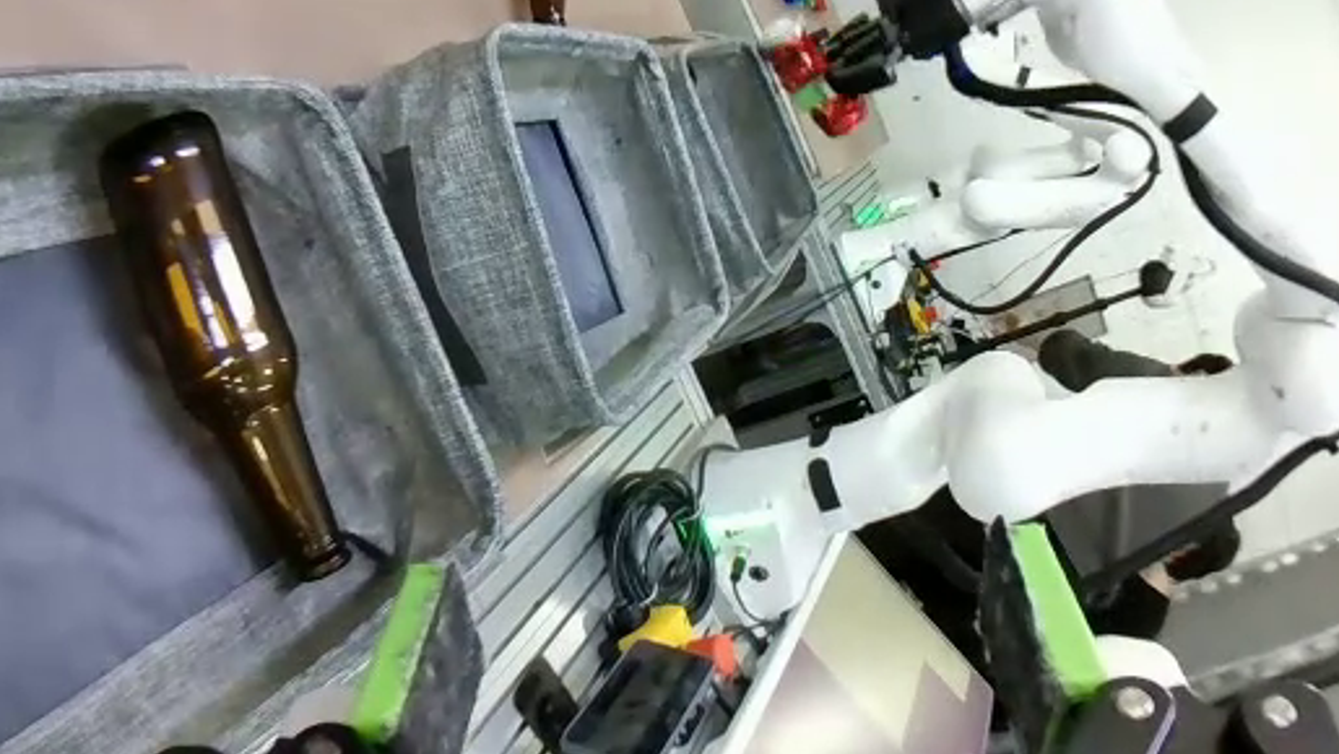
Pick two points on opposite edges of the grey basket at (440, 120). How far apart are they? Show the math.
Physical size ≈ 21.9 cm
Opposite edges: (483, 40), (633, 409)
Apparent size = √((633 − 483)² + (409 − 40)²) = 398 px
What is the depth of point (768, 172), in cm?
107.4
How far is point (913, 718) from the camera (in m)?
1.09
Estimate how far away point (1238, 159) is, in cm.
68.6
